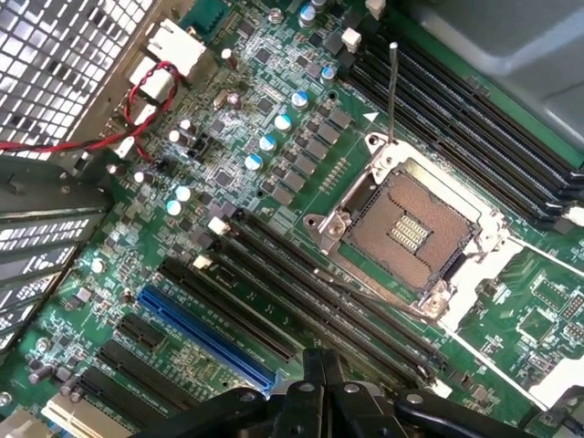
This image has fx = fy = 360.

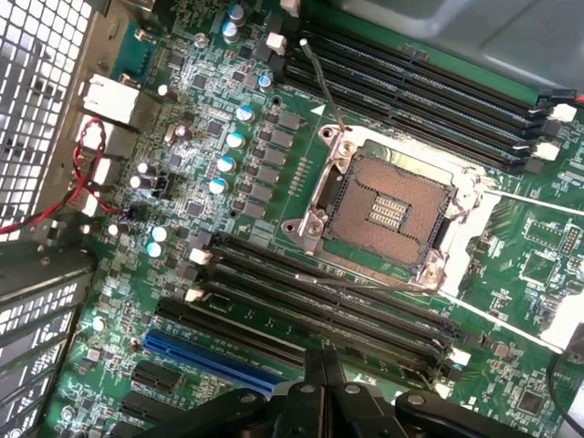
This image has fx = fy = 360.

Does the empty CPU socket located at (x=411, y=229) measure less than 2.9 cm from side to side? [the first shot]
no
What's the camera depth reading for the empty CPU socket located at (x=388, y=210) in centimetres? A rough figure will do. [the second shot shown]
I'd estimate 20 cm.
